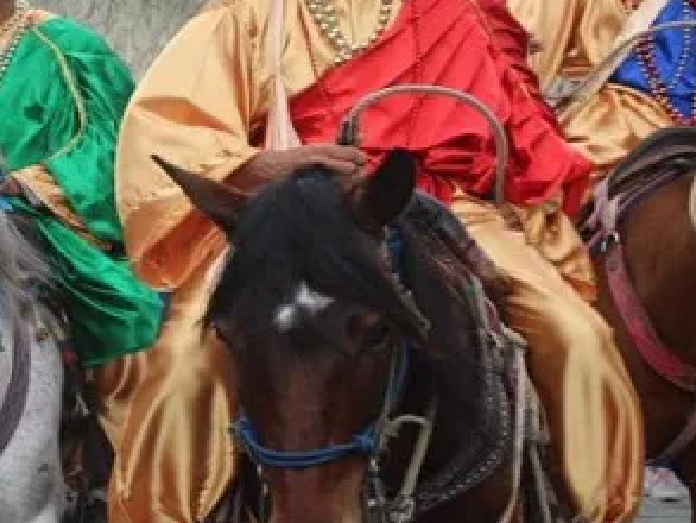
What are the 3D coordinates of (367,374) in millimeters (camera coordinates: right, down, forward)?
(35, 214, 4340)

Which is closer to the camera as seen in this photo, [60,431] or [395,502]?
[395,502]

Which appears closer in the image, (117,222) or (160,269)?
(160,269)

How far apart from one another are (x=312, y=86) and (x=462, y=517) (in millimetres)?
1202

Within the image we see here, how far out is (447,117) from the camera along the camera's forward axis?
5.58 meters

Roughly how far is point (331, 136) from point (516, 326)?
2.09 feet

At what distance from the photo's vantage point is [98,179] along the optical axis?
6.95 metres

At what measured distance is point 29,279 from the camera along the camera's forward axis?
6.57 m

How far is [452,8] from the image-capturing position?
575cm

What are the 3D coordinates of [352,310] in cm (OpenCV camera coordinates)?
(1, 9, 429)

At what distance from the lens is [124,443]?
530 cm

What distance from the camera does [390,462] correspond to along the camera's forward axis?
4.77 meters

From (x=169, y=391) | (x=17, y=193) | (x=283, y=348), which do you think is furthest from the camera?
(x=17, y=193)

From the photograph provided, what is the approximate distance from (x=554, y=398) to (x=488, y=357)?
0.47 metres

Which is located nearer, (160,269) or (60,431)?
(160,269)

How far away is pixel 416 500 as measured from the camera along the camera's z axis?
4.84 meters

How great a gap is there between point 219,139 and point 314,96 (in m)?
0.40

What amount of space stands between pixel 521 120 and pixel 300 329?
1.66 m

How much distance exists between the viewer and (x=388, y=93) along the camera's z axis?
5.33 metres

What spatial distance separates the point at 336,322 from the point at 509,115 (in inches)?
63.1

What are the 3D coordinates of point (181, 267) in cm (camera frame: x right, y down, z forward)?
(-40, 1, 542)

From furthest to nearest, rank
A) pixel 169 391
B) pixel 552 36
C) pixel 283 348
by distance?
pixel 552 36, pixel 169 391, pixel 283 348

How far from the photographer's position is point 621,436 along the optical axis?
5491 mm
